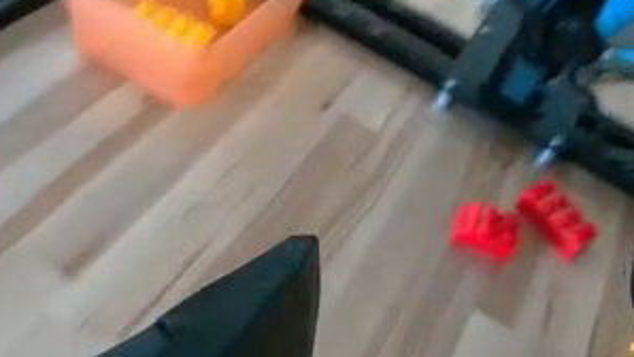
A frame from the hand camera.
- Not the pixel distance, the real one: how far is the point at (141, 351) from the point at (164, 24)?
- Around 52.2 cm, point to point.
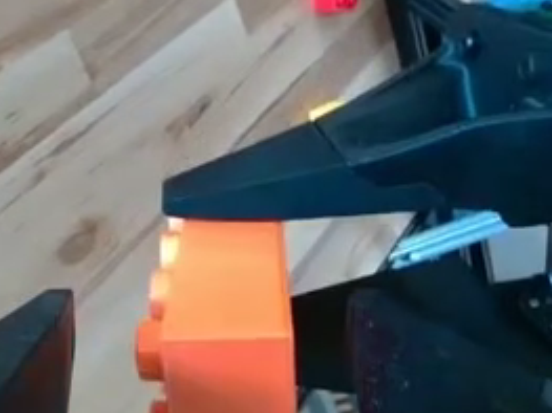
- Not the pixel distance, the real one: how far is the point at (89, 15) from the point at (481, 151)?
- Around 29.3 cm, point to point.
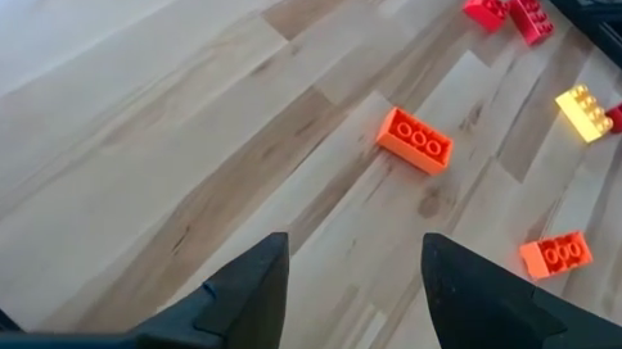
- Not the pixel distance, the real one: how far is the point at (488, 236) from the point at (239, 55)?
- Around 28.0 cm, point to point.
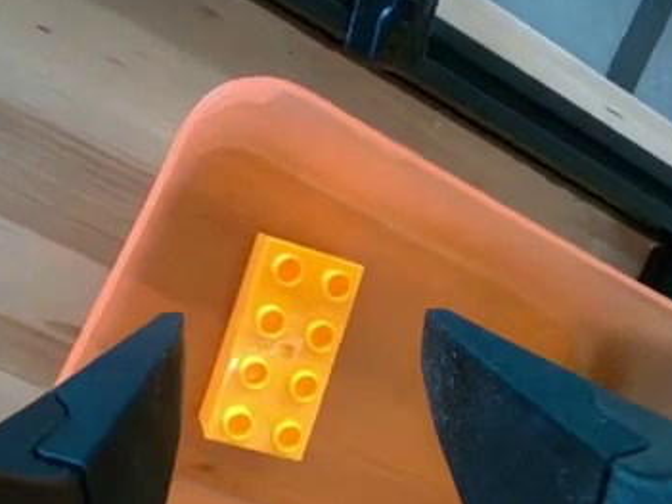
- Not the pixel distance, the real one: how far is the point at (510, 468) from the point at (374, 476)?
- Around 15.9 cm, point to point.
